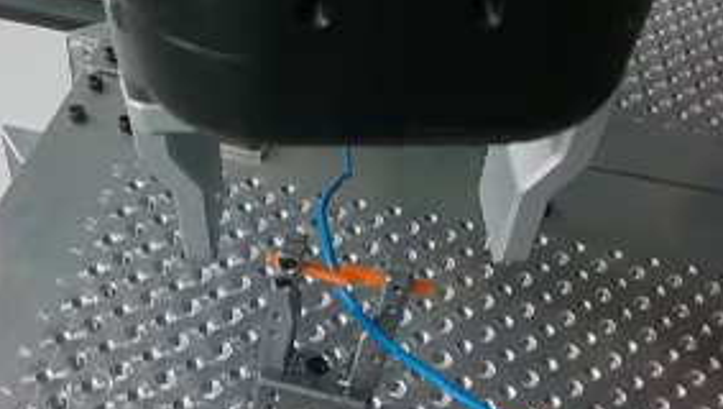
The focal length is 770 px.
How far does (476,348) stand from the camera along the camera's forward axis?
372mm

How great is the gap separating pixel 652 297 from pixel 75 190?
0.30 metres

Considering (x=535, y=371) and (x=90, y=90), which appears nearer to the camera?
(x=535, y=371)

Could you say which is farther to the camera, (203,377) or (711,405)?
(711,405)

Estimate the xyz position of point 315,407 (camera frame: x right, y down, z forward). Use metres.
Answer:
(-0.012, 0.054, 0.206)

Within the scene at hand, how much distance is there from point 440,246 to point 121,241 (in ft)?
0.54

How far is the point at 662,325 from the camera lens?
0.41m

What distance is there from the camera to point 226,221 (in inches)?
15.82

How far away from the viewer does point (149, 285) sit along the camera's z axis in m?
0.36

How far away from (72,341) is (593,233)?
0.28 metres

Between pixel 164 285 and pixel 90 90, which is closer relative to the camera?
pixel 164 285

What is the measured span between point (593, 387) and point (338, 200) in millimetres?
158

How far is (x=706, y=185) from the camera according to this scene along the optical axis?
0.48 metres

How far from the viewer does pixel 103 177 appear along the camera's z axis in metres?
0.41

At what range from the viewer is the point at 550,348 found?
1.244ft

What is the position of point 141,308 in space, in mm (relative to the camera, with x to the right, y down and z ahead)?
(-102, 48, 356)

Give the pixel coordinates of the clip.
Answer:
(312,359)

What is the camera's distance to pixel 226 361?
0.34m
